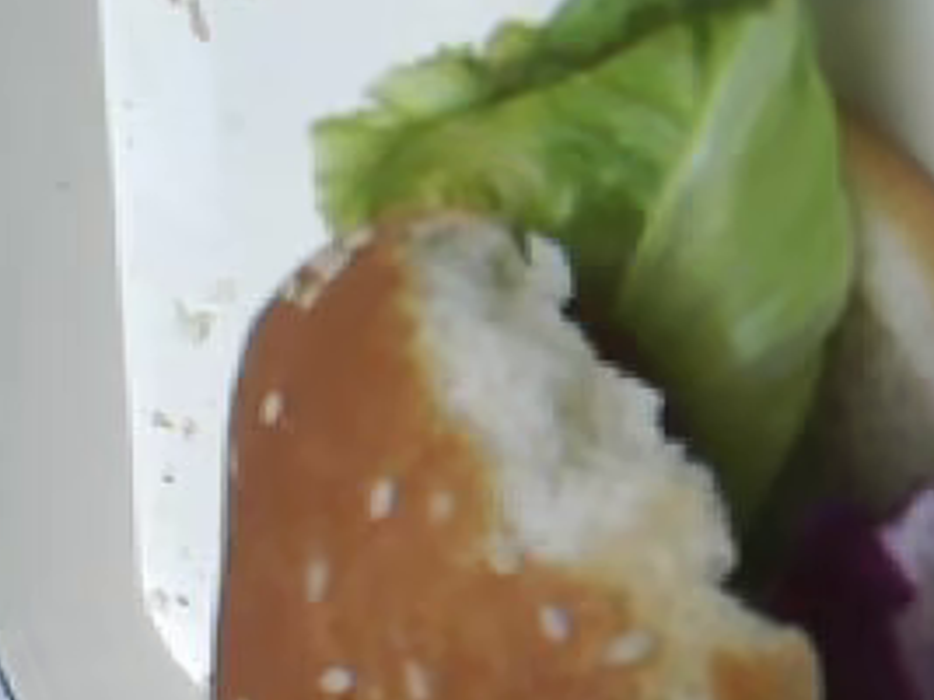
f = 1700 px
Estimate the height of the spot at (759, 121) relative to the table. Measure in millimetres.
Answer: 24 mm
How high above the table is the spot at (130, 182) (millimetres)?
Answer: 0 mm
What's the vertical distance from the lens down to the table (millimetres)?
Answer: 137 mm
